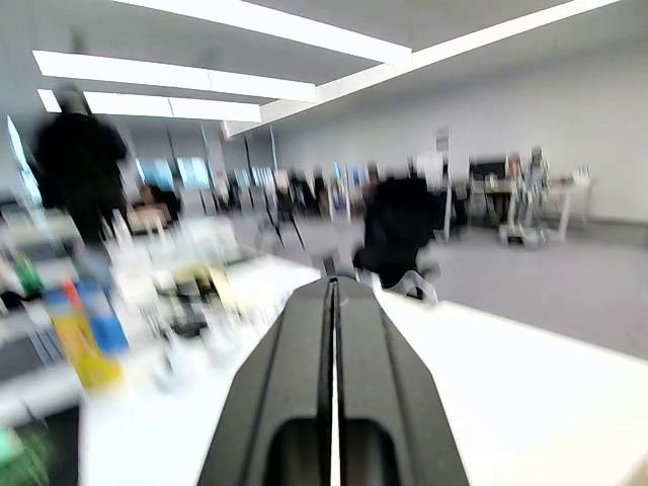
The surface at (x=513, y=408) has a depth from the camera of 0.51 m.
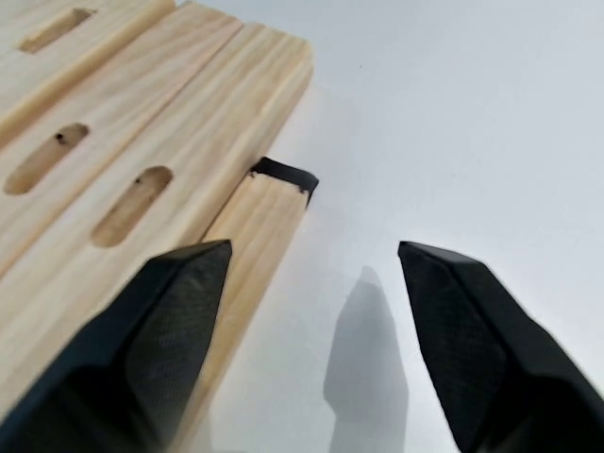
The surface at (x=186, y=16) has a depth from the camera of 0.14 m.
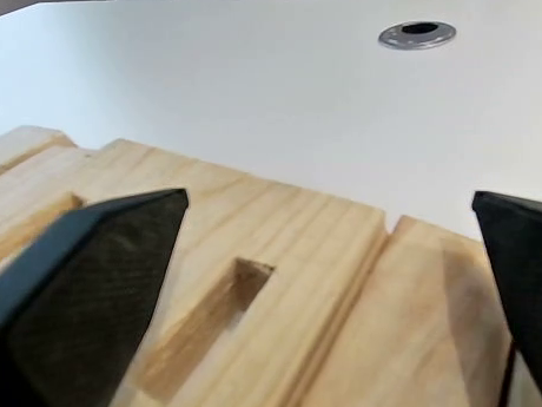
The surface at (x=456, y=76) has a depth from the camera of 0.20 m.
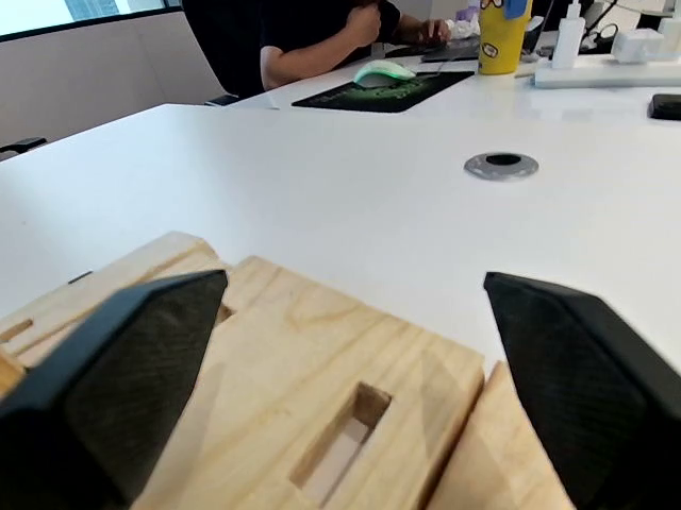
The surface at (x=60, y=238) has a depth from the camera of 0.29 m.
